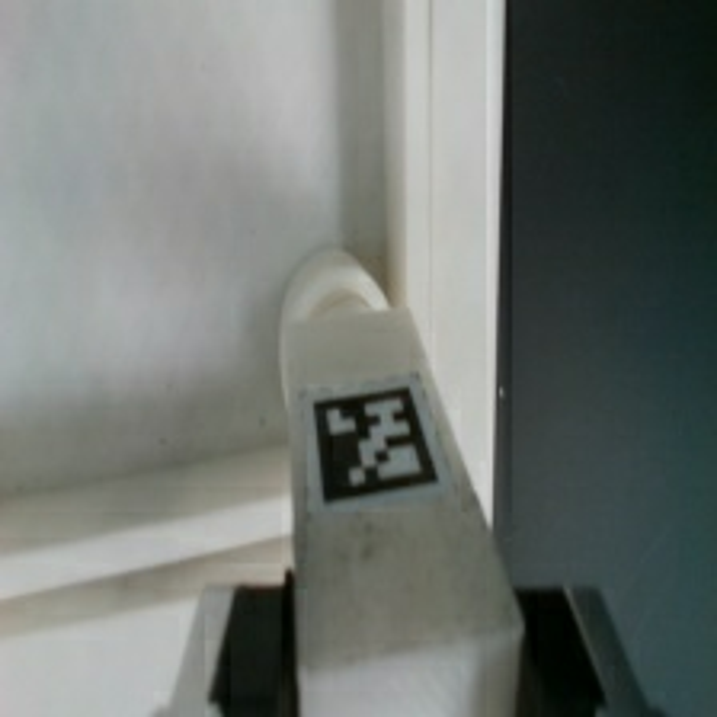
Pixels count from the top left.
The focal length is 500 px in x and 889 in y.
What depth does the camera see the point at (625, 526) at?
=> It's roughly 8 inches from the lens.
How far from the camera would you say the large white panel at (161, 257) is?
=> Close to 6 inches.
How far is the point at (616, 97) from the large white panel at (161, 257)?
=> My estimate is 6 inches.
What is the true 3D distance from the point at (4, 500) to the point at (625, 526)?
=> 9 inches or so.
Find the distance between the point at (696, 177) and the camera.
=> About 7 inches.
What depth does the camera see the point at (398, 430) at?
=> That's 3 inches.
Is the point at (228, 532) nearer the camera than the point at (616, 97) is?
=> Yes.
